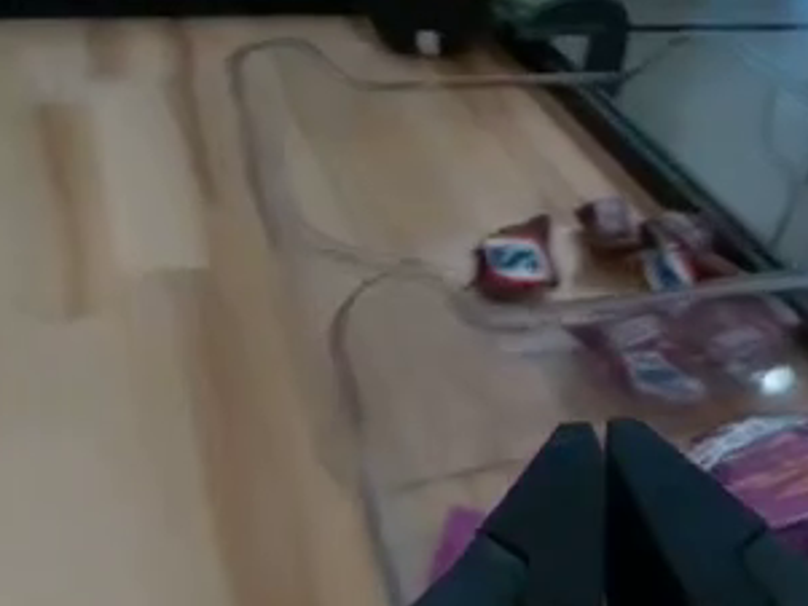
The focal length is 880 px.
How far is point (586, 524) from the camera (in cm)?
7.7
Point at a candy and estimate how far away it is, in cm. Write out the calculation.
Pixel: (514, 253)
Edges: (476, 265), (551, 255)
Apparent span = sqrt((551 - 476)^2 + (265 - 255)^2) = 76 px
Physical span ≈ 3.7 cm
Distance = focal length * physical span / apparent span = 880 * 3.7 / 76 = 42.8 cm
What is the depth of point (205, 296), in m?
0.387
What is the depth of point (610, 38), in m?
0.667
